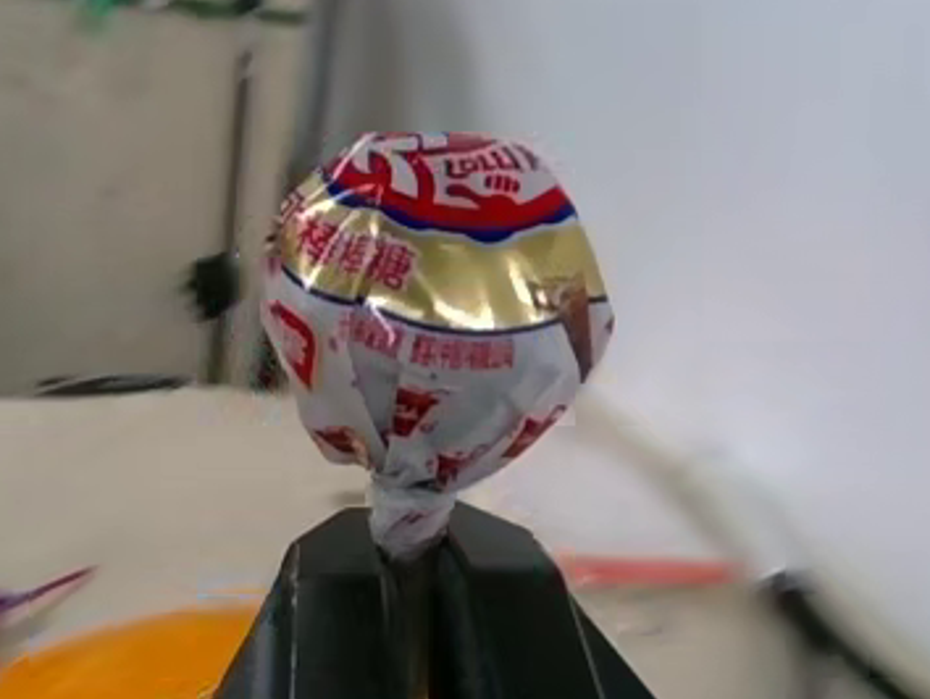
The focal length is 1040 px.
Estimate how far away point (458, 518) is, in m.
0.091
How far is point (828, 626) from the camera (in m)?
0.604
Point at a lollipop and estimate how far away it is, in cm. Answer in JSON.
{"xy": [437, 308], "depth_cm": 7.8}
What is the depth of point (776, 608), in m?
0.636
